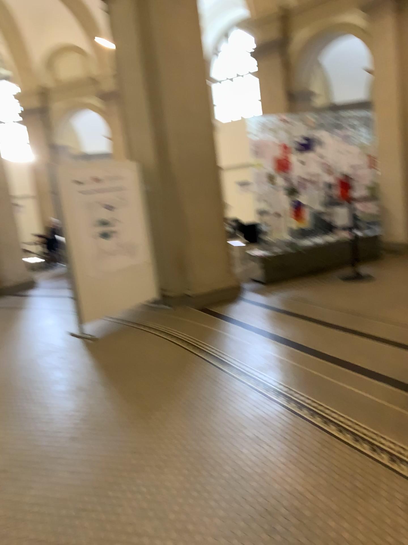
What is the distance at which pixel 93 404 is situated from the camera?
3.38 m

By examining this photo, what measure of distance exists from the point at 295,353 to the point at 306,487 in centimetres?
174

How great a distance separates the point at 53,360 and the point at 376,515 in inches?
133

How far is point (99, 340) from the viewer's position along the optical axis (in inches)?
194

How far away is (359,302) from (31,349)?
141 inches

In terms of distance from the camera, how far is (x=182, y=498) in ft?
7.31

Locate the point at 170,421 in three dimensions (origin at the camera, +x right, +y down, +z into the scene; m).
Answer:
(-0.23, 0.99, 2.98)

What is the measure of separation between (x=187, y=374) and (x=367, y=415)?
1498 millimetres

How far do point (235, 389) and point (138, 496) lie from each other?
122 cm

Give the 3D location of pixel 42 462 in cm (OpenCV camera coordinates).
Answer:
(-97, 113, 270)

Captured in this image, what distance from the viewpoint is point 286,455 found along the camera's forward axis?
2.45 meters

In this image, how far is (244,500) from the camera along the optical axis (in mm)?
2154

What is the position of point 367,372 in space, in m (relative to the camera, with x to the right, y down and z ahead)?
(1.19, 0.74, 3.31)

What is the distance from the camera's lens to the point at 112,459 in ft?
8.63

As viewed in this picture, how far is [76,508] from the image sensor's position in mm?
2254

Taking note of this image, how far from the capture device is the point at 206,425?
9.41 feet

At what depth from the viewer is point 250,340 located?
428cm
